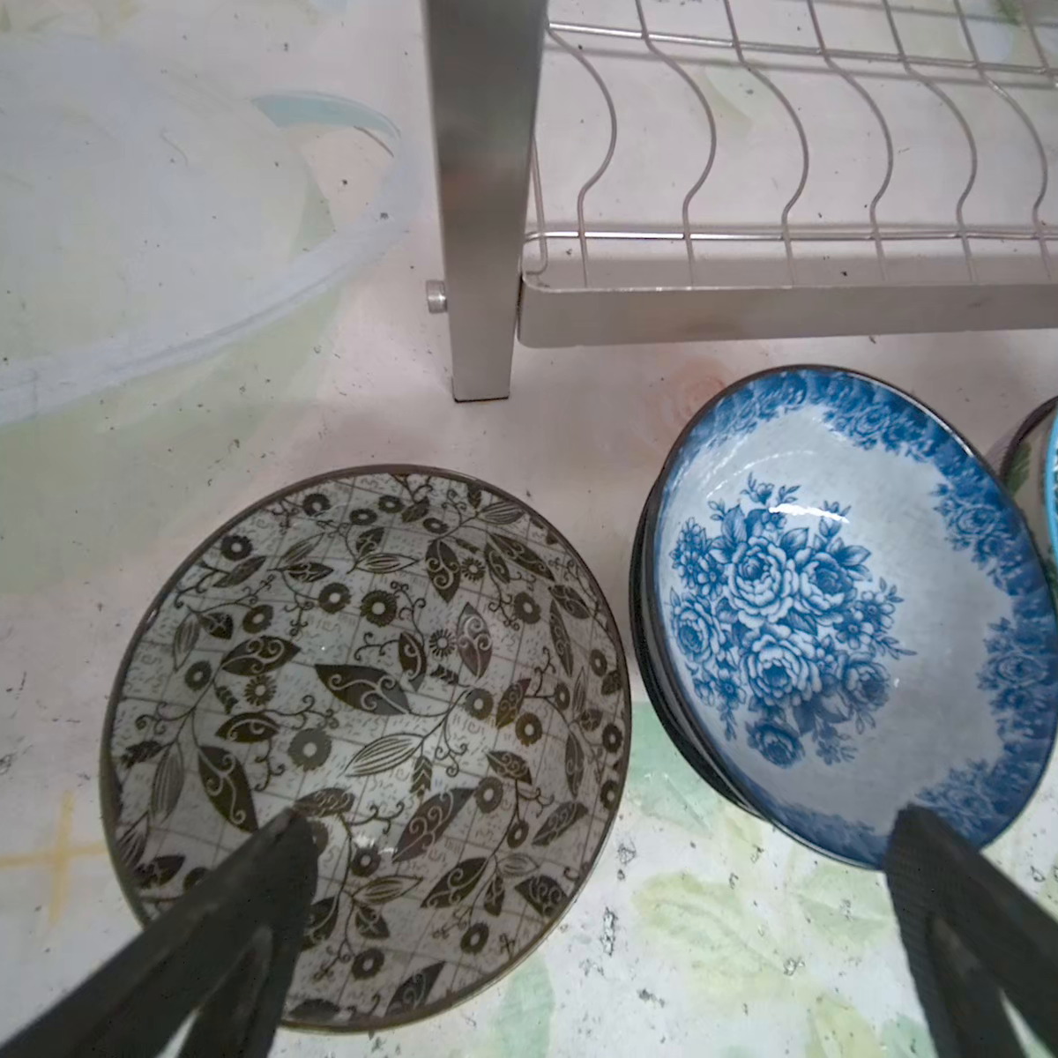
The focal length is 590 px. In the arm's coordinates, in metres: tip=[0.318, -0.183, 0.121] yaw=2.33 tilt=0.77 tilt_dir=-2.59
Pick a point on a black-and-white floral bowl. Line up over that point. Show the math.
Black-and-white floral bowl: at (368, 733)
Going straight down, the gripper lands at: (548, 785)
Error right in the picture ≈ -0.053 m
Error up in the picture ≈ 0.013 m
Picture right, in the arm's axes = (cos(yaw), sin(yaw)) = (cos(2.33), sin(2.33)) = (-0.688, 0.725)
Picture up, in the arm's axes = (-sin(yaw), cos(yaw)) = (-0.725, -0.688)
Move = error right × picture right + error up × picture up = -0.053 × (-0.688, 0.725) + 0.013 × (-0.725, -0.688) = (0.027, -0.047) m
New position = tip + move = (0.318, -0.183) + (0.027, -0.047) = (0.345, -0.230) m
Distance to move = √(0.027² + (-0.047)²) = 0.054 m
Lined up before moving (within 0.02 m)? 0.054 ≥ 0.02, so no
